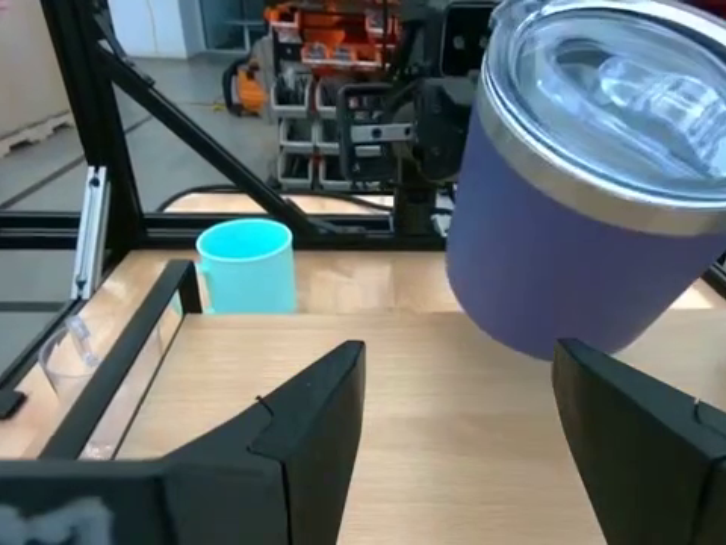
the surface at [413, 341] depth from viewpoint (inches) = 9.9
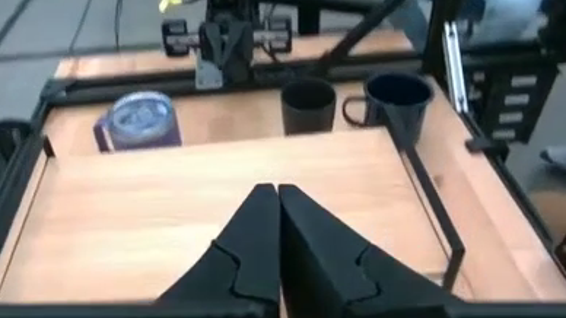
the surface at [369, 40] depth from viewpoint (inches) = 37.4
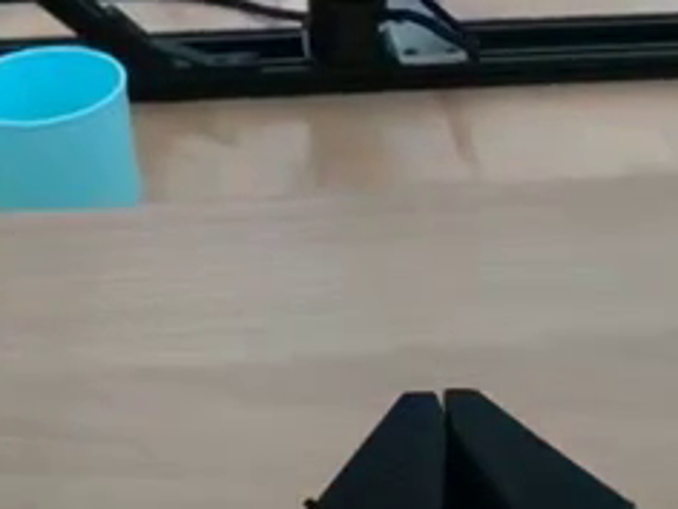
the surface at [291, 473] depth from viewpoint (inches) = 8.4
